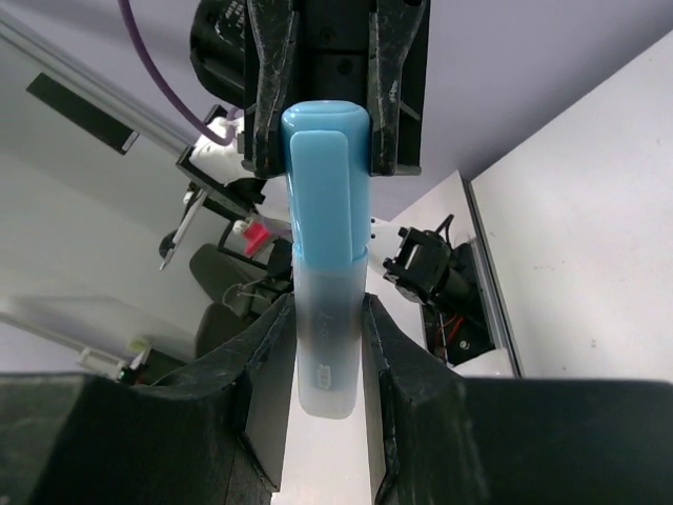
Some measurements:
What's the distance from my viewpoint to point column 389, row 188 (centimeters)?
84.7 cm
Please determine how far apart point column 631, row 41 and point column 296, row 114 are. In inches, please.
29.5 in
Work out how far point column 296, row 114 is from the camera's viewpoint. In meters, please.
0.103 m
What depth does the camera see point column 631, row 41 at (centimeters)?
62.8 cm
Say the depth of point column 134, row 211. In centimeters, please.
263.8 cm
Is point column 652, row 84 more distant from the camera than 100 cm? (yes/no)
No
